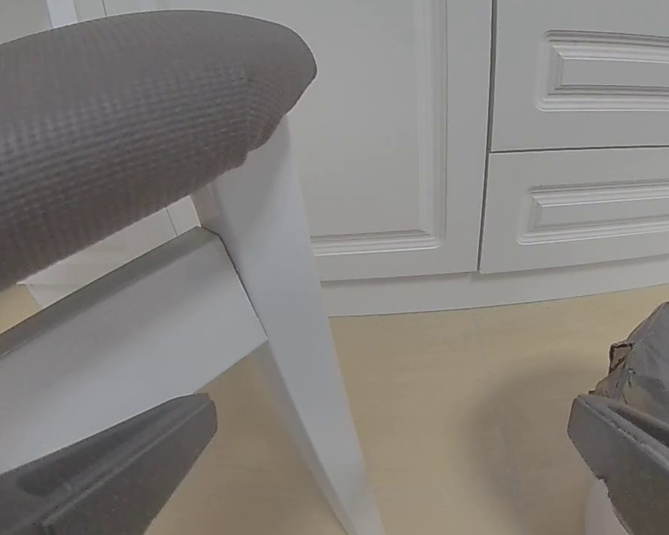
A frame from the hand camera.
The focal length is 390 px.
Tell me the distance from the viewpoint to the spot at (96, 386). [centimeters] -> In this image, the depth of the spot at (96, 386) is roughly 9.2 cm.
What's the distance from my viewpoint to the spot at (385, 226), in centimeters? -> Seen from the camera, the spot at (385, 226) lies at a depth of 47.9 cm.
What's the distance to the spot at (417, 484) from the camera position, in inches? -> The spot at (417, 484) is at a depth of 15.7 in.
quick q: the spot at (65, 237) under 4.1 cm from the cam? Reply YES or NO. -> NO
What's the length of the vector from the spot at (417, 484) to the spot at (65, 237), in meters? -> The spot at (417, 484) and the spot at (65, 237) are 0.441 m apart.
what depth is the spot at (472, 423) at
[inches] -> From where the picture was taken, the spot at (472, 423) is about 17.3 in away.
